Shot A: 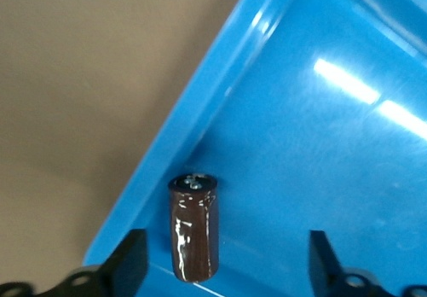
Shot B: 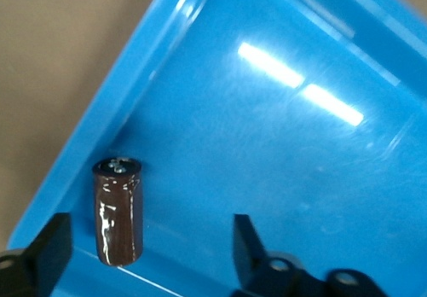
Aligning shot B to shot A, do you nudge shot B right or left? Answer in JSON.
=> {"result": "right"}
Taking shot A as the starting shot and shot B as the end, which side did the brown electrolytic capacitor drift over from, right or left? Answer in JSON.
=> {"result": "right"}
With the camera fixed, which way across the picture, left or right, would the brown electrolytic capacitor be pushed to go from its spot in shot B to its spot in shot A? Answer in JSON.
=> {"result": "right"}
